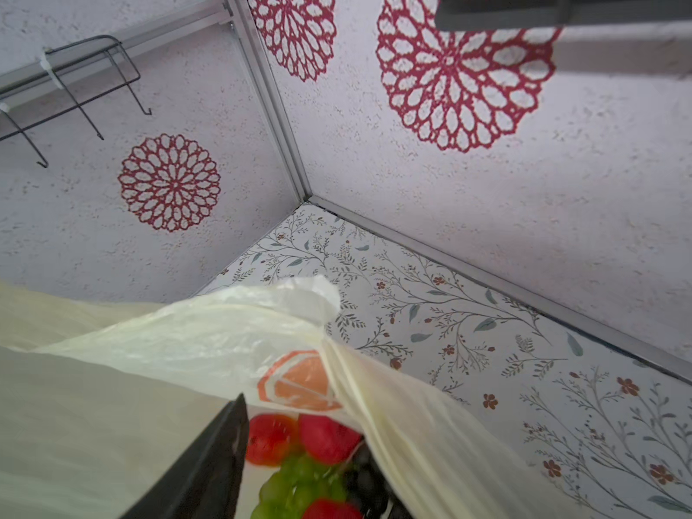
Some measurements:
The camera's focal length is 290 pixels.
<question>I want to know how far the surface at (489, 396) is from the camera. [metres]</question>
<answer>0.355</answer>
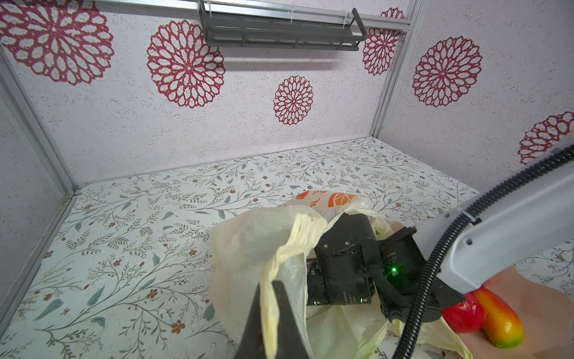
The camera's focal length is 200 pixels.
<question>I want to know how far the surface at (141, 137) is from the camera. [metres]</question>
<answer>0.594</answer>
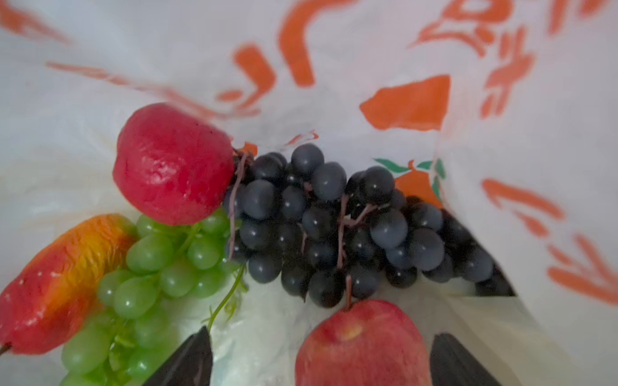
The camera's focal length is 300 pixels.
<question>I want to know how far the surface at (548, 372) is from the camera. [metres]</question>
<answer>0.148</answer>
